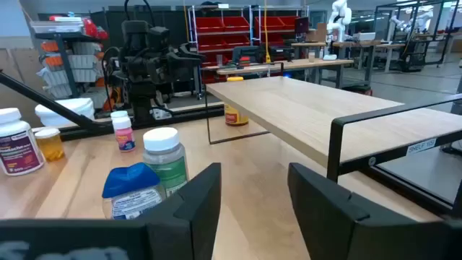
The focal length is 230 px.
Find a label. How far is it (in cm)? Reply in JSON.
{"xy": [131, 204], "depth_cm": 27.1}
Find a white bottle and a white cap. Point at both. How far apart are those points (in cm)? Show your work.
White bottle: pixel (22, 157), depth: about 46.5 cm
White cap: pixel (161, 138), depth: about 32.3 cm
Difference across the image: about 32.8 cm
Depth difference = 46.5 - 32.3 = 14.2 cm
Total distance = sqrt(difference across the image^2 + depth difference^2) = sqrt(32.8^2 + 14.2^2) = 35.7 cm
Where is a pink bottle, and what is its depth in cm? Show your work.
Location: (120, 123)
Opposite edges: (120, 117), (128, 151)
Size in pixels = sqrt((128 - 120)^2 + (151 - 117)^2) = 35 px
Real size: about 8.0 cm
Distance = focal length * real size / size in pixels = 230 * 8.0 / 35 = 52.6 cm
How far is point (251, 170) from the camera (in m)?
0.451
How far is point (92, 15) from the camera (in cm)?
354.0
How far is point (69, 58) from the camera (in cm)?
226.6
